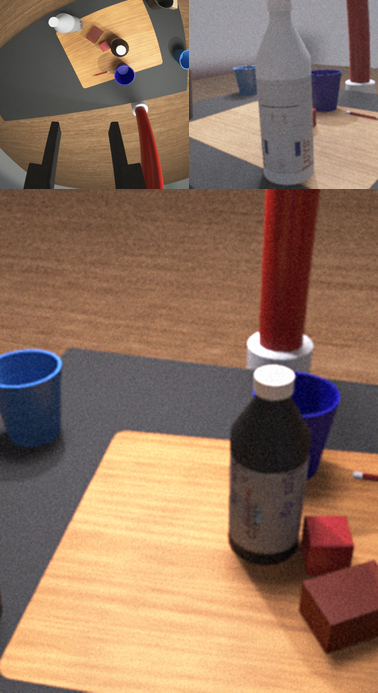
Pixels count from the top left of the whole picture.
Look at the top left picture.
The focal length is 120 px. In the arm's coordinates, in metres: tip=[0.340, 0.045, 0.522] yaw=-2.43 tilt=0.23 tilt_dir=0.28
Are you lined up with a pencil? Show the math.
Pencil: at (101, 73)
Spot straight below the gripper: (105, 54)
Gap right in the picture ≈ -0.012 m
Gap up in the picture ≈ -0.093 m
Picture right, in the arm's axes = (cos(yaw), sin(yaw)) = (cos(-2.43), sin(-2.43)) = (-0.757, -0.653)
Picture up, in the arm's axes = (-sin(yaw), cos(yaw)) = (0.653, -0.757)
Move = gap right × picture right + gap up × picture up = -0.012 × (-0.757, -0.653) + (-0.093) × (0.653, -0.757) = (-0.052, 0.078) m
New position = tip + move = (0.340, 0.045) + (-0.052, 0.078) = (0.288, 0.123) m
Distance to move = √((-0.052)² + 0.078²) = 0.094 m
Lined up (within 0.02 m)? 0.094 ≥ 0.02, so no
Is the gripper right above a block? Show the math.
Block: at (104, 46)
Spot straight below the gripper: (105, 54)
Gap right in the picture ≈ -0.001 m
Gap up in the picture ≈ 0.043 m
Picture right, in the arm's axes = (cos(yaw), sin(yaw)) = (cos(-2.43), sin(-2.43)) = (-0.757, -0.653)
Picture up, in the arm's axes = (-sin(yaw), cos(yaw)) = (0.653, -0.757)
Move = gap right × picture right + gap up × picture up = -0.001 × (-0.757, -0.653) + 0.043 × (0.653, -0.757) = (0.029, -0.032) m
New position = tip + move = (0.340, 0.045) + (0.029, -0.032) = (0.369, 0.013) m
Distance to move = √(0.029² + (-0.032)²) = 0.043 m
Lined up (within 0.02 m)? 0.043 ≥ 0.02, so no
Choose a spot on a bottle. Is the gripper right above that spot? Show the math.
Bottle: at (120, 48)
Spot straight below the gripper: (105, 54)
Gap right in the picture ≈ 0.050 m
Gap up in the picture ≈ 0.057 m
Picture right, in the arm's axes = (cos(yaw), sin(yaw)) = (cos(-2.43), sin(-2.43)) = (-0.757, -0.653)
Picture up, in the arm's axes = (-sin(yaw), cos(yaw)) = (0.653, -0.757)
Move = gap right × picture right + gap up × picture up = 0.050 × (-0.757, -0.653) + 0.057 × (0.653, -0.757) = (-0.001, -0.076) m
New position = tip + move = (0.340, 0.045) + (-0.001, -0.076) = (0.339, -0.031) m
Distance to move = √((-0.001)² + (-0.076)²) = 0.076 m
Lined up (within 0.02 m)? 0.076 ≥ 0.02, so no
